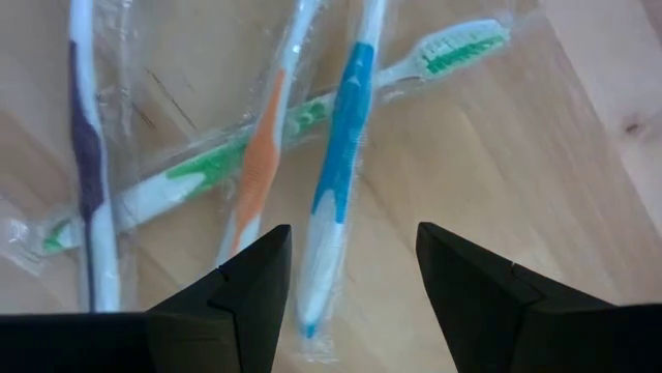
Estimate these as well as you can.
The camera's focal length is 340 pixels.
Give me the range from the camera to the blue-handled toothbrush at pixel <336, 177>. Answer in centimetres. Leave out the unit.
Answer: 12.1
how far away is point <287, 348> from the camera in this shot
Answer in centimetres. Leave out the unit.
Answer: 15.0
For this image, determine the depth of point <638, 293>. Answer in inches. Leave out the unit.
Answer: 5.9
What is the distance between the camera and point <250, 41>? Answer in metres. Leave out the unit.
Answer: 0.119
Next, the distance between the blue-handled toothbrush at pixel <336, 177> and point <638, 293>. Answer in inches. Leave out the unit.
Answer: 5.8
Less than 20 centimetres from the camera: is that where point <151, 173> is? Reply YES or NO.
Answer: YES
